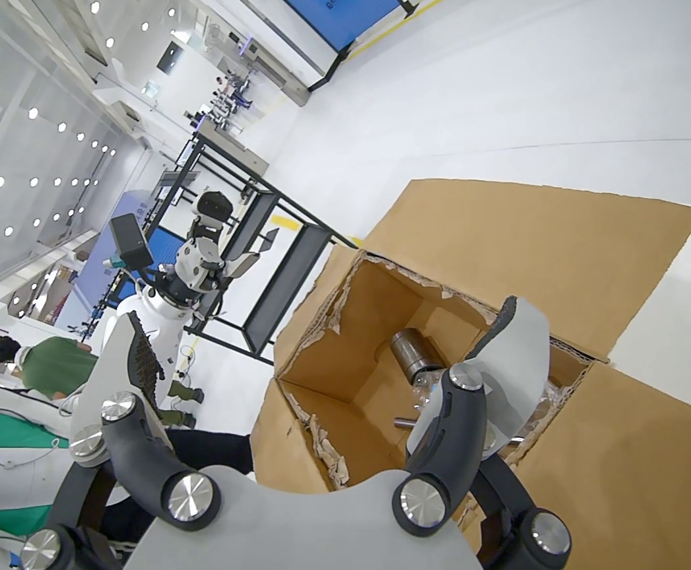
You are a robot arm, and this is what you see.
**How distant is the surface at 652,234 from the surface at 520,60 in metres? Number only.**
1.9

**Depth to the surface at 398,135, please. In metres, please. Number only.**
2.2

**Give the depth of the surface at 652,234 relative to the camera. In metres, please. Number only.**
0.2

